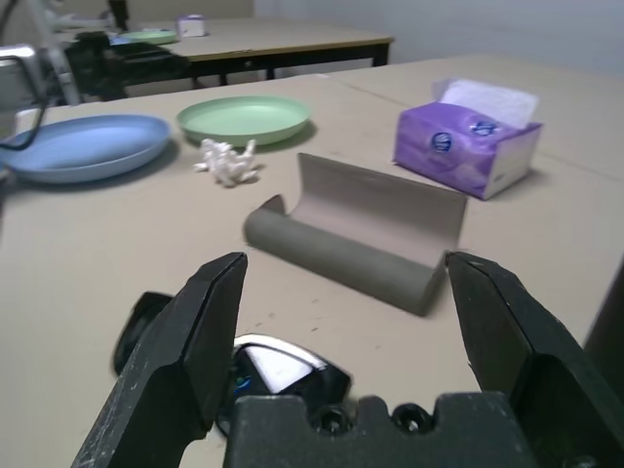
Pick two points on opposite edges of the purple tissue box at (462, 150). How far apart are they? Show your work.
True span ≈ 14.1 cm
Opposite edges: (396, 135), (529, 165)
Span in pixels = √((529 − 396)² + (165 − 135)²) = 136 px
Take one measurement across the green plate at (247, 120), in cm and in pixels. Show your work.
True span ≈ 17.8 cm
Opposite edges: (181, 126), (309, 115)
Span in pixels = √((309 − 181)² + (126 − 115)²) = 128 px
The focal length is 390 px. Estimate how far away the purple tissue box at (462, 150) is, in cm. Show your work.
Distance = focal length × true span / span in pixels = 390 × 14.1 / 136 = 40.4 cm
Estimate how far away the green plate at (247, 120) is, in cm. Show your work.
Distance = focal length × true span / span in pixels = 390 × 17.8 / 128 = 54.2 cm
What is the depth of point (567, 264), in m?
0.29
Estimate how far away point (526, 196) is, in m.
0.39
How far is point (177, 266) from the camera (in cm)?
28.5
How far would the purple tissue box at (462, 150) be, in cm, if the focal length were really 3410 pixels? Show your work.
Distance = focal length × true span / span in pixels = 3410 × 14.1 / 136 = 353.5 cm
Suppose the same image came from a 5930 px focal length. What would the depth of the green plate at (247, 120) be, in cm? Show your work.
Distance = focal length × true span / span in pixels = 5930 × 17.8 / 128 = 824.6 cm
